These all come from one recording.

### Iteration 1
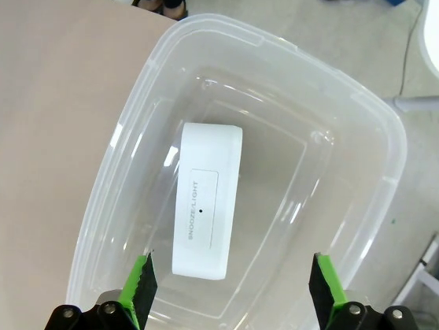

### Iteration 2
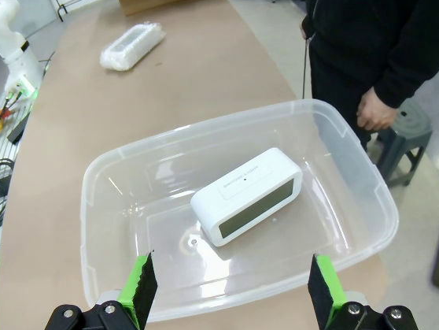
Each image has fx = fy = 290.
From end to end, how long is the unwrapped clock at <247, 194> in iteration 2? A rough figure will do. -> ~5 inches.
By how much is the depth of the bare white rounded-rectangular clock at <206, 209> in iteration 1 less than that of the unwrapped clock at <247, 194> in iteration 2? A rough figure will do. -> 4 inches.
